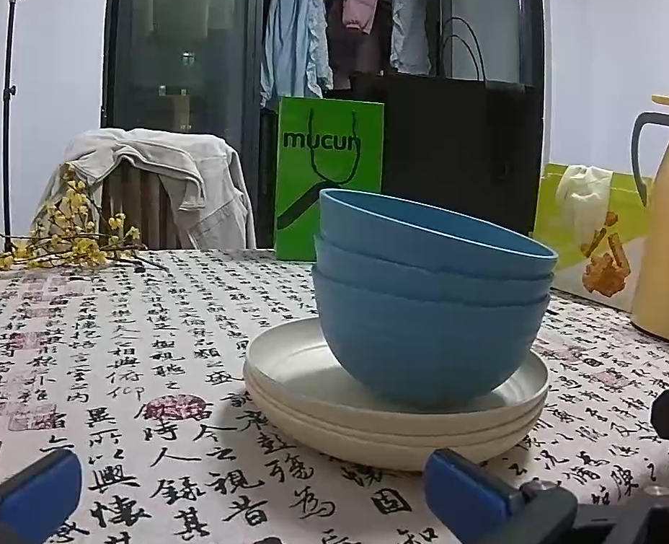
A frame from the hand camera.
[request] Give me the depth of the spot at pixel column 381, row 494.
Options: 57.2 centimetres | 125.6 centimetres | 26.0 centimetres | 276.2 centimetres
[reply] 26.0 centimetres
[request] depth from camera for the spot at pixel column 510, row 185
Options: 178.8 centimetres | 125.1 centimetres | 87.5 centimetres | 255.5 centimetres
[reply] 87.5 centimetres
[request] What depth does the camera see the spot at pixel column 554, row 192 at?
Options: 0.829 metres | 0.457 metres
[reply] 0.829 metres
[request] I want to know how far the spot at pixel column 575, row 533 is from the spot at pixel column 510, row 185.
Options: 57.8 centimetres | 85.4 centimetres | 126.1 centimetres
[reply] 85.4 centimetres
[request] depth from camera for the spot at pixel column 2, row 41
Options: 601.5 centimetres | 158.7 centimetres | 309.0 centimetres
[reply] 158.7 centimetres
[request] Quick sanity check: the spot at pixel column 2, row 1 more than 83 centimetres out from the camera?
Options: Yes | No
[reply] Yes
